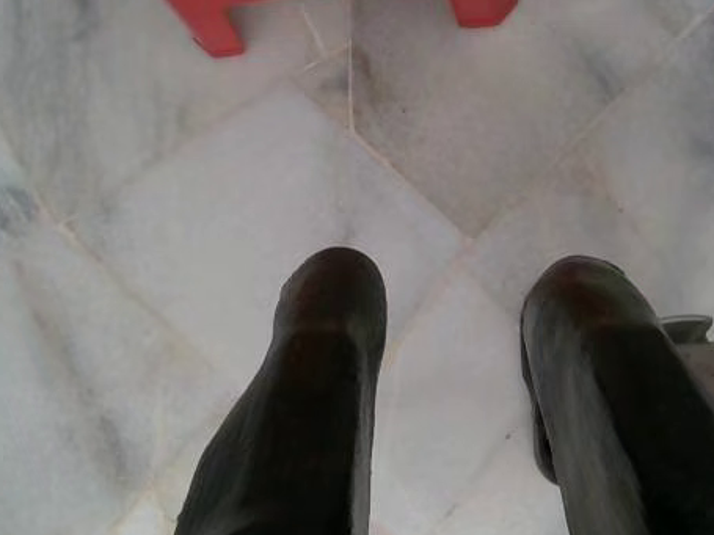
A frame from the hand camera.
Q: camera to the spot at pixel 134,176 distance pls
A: 718 mm.
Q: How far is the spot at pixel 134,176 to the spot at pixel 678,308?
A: 589 mm.
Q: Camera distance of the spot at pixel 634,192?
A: 603 mm.
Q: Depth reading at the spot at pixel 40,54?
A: 746 mm.
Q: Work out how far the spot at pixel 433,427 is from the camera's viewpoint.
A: 639 mm.
